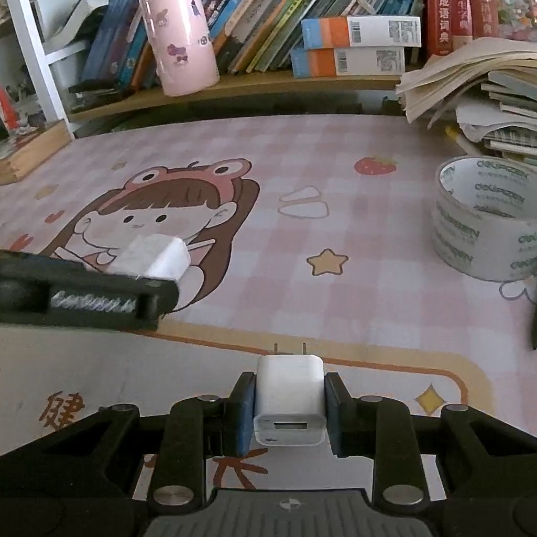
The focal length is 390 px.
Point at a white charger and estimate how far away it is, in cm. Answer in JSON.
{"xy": [288, 381], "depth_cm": 13.0}
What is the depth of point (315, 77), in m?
0.460
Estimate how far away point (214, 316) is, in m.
0.228
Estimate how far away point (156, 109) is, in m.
0.580
